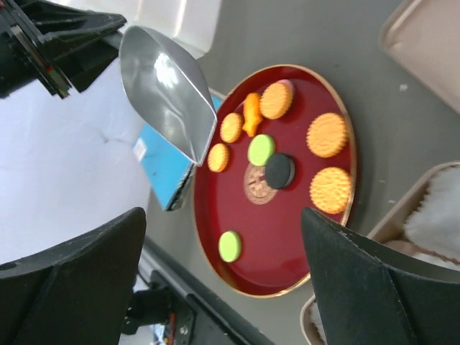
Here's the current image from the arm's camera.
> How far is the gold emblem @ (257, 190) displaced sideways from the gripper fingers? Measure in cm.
right by 4.3 centimetres
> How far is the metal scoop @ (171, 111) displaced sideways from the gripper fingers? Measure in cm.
left by 4.9 centimetres
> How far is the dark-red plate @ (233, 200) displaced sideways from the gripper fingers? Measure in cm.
right by 1.0 centimetres
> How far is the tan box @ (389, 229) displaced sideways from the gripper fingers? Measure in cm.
right by 13.0 centimetres
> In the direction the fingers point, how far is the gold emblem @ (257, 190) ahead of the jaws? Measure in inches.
6.1 inches
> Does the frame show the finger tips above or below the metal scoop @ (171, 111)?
below
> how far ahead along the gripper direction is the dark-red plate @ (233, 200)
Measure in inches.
6.6 inches
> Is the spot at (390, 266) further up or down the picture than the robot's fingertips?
down
